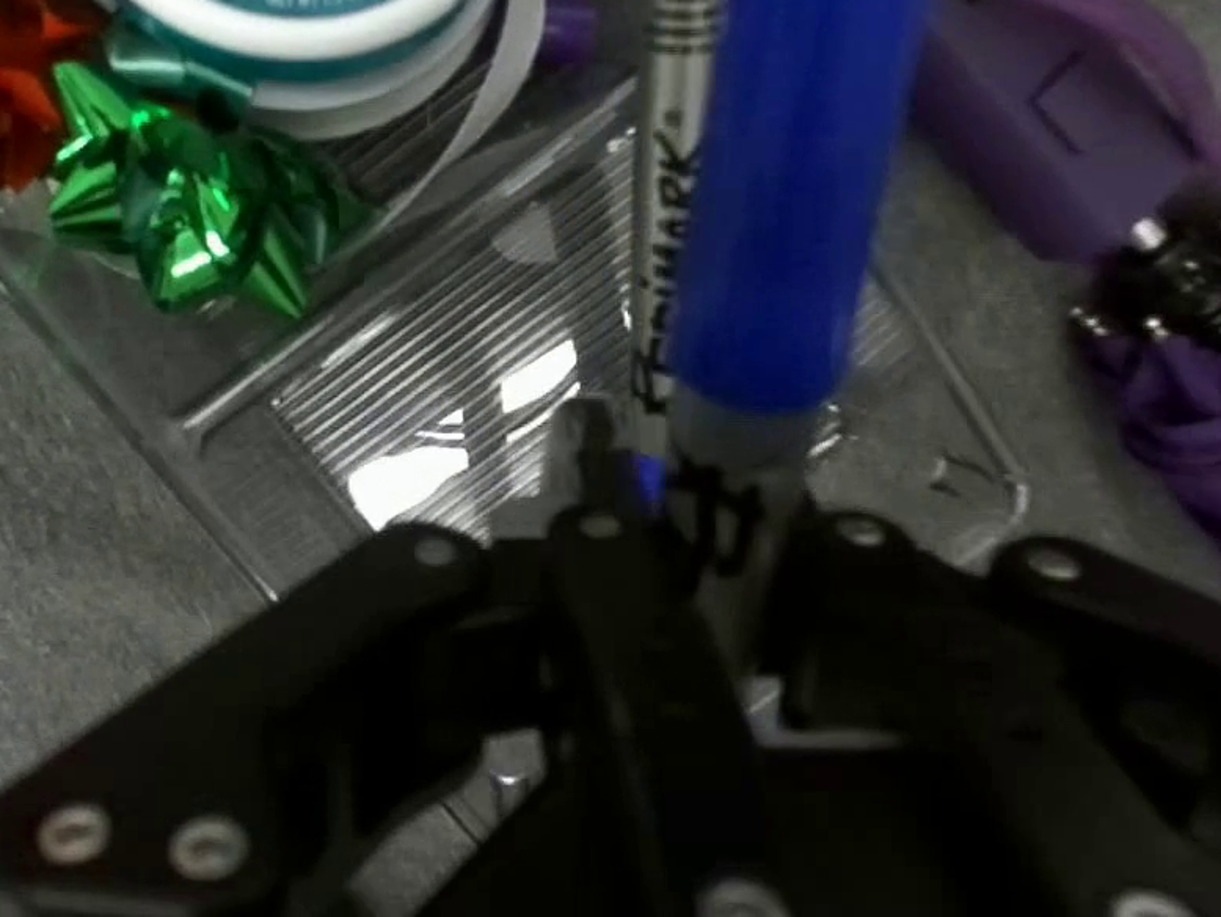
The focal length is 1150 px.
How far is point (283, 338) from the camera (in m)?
0.260
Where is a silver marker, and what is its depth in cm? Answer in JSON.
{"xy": [681, 24], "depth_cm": 19.0}
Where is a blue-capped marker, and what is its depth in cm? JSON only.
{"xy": [802, 148], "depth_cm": 11.3}
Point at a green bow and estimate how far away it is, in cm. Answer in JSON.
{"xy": [198, 195], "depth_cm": 20.0}
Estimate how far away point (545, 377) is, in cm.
26.9
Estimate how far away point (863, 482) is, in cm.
28.3
